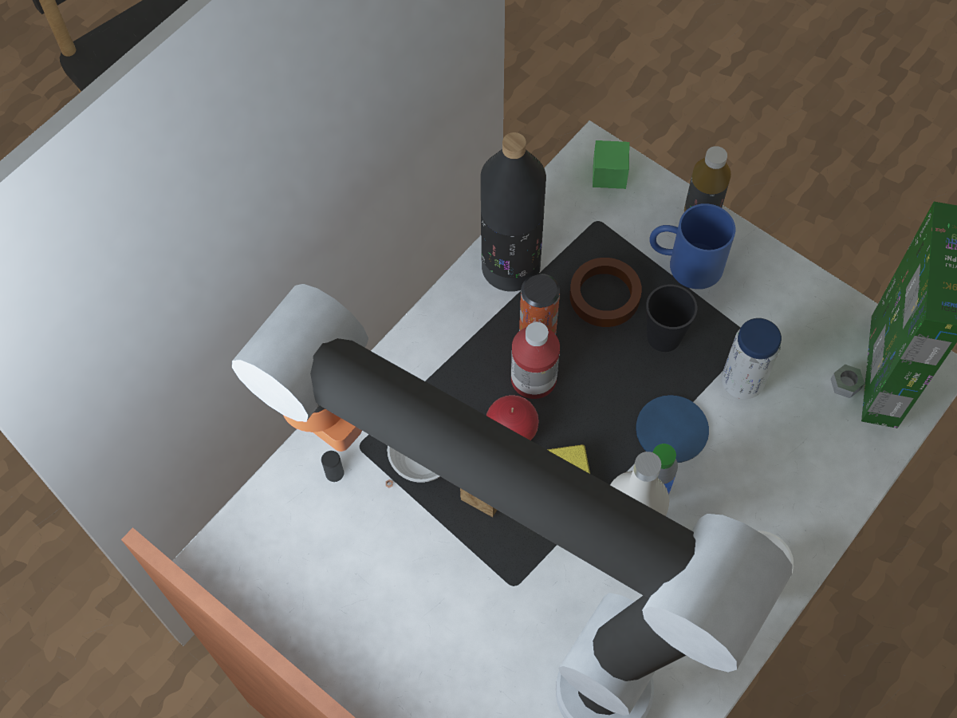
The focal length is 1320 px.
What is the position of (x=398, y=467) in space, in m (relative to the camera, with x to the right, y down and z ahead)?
(-0.110, 0.149, 1.799)

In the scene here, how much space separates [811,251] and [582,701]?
1.550 meters

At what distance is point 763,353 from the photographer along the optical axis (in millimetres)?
1738

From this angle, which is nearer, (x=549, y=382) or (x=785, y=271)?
(x=549, y=382)

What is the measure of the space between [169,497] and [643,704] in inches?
33.52

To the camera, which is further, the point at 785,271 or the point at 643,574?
the point at 785,271

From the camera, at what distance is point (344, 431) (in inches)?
55.28

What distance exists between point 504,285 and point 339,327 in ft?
2.213

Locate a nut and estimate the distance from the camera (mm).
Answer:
(848, 373), 1867 mm

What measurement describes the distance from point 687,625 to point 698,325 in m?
0.863

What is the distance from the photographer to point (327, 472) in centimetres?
178.3

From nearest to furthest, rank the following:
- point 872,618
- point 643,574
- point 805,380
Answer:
1. point 643,574
2. point 805,380
3. point 872,618

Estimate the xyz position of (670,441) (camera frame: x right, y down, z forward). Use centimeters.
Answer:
(26.7, 11.5, 182.9)

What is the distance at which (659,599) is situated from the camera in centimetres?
112.6

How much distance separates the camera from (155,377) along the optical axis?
1820 millimetres

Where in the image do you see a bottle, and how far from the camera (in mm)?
[709,179], 1893 mm

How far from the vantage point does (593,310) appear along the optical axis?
190.0cm

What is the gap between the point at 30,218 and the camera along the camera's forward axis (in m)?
1.400

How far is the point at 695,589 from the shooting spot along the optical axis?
1.112 metres
